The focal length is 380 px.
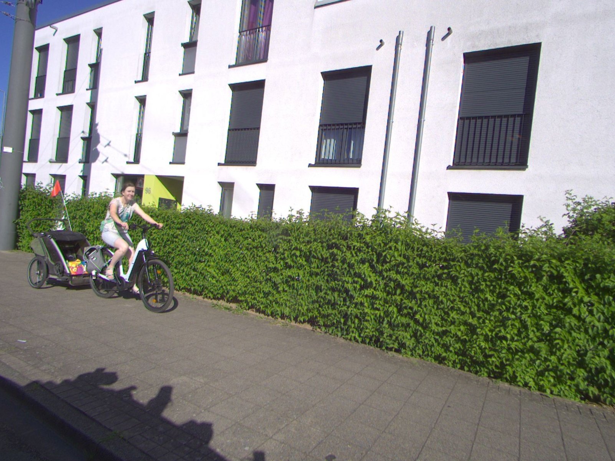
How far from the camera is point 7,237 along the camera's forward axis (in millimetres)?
10099

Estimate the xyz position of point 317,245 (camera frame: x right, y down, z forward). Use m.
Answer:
(0.14, 0.20, 5.31)

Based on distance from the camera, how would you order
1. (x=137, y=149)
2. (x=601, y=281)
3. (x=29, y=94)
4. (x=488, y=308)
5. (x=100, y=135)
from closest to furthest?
(x=601, y=281), (x=488, y=308), (x=29, y=94), (x=137, y=149), (x=100, y=135)

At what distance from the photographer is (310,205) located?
9923mm

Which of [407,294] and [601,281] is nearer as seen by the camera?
[601,281]

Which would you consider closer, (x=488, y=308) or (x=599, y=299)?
(x=599, y=299)

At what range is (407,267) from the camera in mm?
4586

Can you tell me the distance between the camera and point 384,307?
4.79 metres

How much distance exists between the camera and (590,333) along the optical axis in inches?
142

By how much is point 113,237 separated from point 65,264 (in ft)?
3.62

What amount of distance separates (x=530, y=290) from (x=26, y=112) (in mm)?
12172

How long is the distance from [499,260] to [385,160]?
5048mm

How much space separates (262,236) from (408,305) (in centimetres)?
251

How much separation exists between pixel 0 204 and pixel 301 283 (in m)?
9.05

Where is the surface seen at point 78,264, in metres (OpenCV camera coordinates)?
(-3.77, 0.54, 6.41)

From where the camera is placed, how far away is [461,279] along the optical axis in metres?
4.28

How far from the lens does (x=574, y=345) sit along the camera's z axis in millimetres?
3625

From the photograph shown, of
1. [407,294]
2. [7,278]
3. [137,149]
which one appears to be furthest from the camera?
[137,149]

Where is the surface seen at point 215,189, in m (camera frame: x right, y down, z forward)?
(-2.75, -1.17, 11.62)

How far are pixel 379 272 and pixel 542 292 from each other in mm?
1867

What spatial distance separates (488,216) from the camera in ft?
25.2

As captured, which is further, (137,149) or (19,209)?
(137,149)

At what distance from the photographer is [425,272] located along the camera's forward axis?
4552 mm
